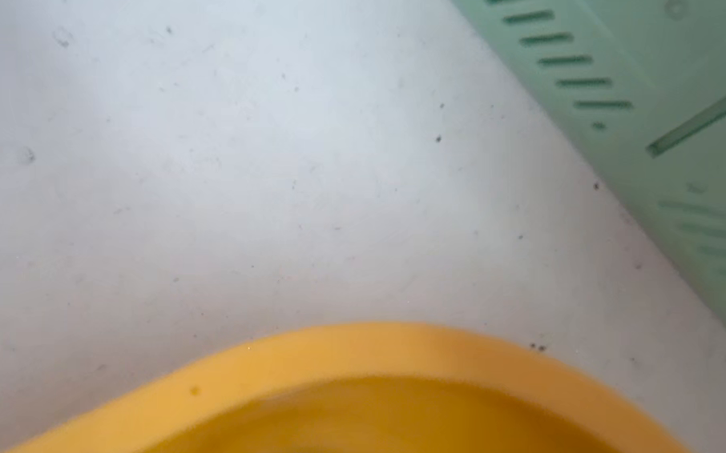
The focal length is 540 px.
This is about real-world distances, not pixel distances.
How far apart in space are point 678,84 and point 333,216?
0.243ft

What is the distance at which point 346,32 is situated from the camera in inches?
5.68

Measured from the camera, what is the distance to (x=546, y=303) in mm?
135

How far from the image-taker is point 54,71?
0.13 metres

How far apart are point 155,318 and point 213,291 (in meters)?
0.01

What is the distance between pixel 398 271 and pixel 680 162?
64 millimetres

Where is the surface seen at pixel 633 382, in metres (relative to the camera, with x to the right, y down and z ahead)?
(0.064, 0.036, 0.134)

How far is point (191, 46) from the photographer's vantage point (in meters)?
0.14

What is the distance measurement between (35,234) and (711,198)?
0.489ft

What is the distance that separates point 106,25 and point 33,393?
3.29 inches

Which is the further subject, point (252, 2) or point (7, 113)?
point (252, 2)

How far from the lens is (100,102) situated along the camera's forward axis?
126 mm

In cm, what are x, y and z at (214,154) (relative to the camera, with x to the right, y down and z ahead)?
(-3.6, -1.6, 12.8)

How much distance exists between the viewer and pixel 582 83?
0.452 ft

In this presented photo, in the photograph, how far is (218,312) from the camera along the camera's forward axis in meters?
0.12

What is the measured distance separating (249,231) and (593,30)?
0.279 feet

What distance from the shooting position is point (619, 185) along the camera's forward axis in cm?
14.5

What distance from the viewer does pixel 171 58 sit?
133 mm

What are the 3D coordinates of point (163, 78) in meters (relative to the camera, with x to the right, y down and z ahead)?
(-0.049, -0.033, 0.131)
